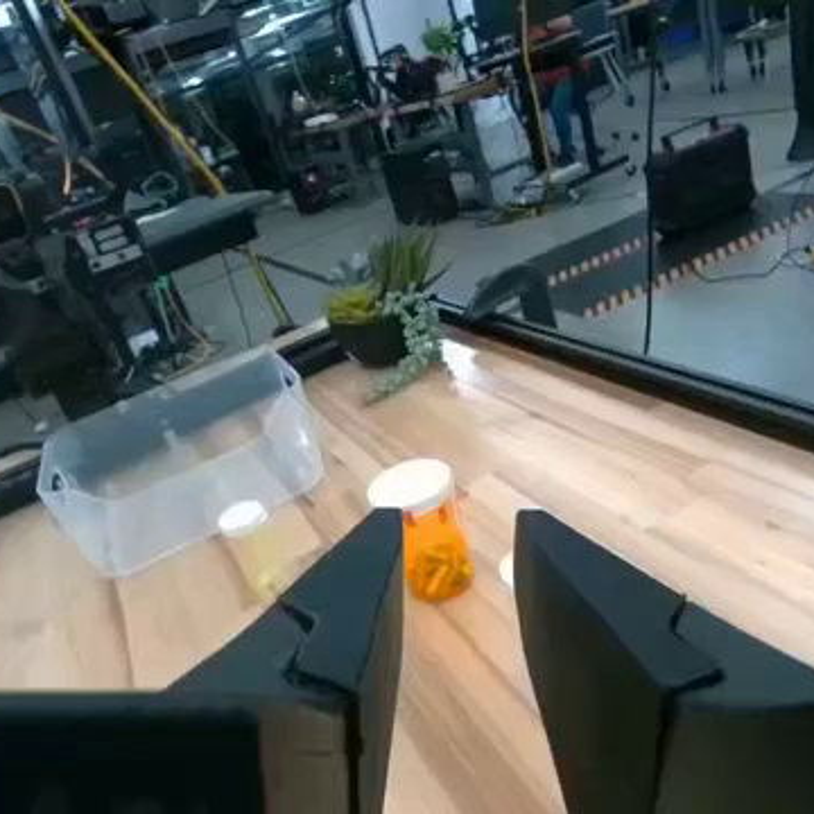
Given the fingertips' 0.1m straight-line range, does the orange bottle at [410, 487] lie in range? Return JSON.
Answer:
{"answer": false}
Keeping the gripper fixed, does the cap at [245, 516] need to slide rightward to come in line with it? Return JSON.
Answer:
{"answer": true}
